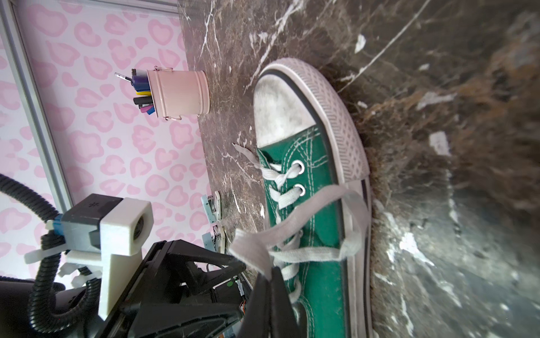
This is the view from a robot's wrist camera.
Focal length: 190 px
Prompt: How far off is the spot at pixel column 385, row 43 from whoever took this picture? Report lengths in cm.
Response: around 10.1 centimetres

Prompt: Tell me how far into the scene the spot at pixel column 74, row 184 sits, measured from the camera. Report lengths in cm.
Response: around 55.9 centimetres

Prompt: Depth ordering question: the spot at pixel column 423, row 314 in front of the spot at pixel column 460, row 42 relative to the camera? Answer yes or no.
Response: no

